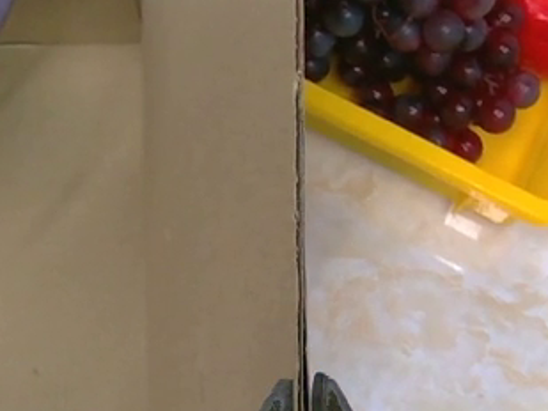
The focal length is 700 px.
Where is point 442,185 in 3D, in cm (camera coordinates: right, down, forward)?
(9.8, -1.2, 40.4)

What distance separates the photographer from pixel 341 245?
0.404 metres

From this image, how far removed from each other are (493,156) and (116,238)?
23.0cm

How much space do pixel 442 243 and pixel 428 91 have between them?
0.088 meters

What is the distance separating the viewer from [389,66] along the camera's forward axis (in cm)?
40.1

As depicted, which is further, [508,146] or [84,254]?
[508,146]

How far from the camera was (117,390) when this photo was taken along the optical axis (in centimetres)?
37.0

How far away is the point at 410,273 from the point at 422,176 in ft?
0.188

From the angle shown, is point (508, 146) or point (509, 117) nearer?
point (509, 117)

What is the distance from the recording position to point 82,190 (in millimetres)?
403

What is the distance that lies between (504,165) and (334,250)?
12.0 cm

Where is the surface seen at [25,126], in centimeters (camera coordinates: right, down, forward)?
(-14.0, -4.3, 41.3)

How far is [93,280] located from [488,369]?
229 mm

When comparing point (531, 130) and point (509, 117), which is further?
point (531, 130)

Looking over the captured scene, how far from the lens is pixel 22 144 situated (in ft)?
1.343

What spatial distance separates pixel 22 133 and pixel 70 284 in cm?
9.2

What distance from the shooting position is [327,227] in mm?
406

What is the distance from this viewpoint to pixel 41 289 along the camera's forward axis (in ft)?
1.264

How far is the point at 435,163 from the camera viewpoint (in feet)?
1.170

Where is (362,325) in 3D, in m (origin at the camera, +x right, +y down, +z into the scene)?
(0.051, 0.068, 0.389)

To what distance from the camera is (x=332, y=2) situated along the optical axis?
0.373m
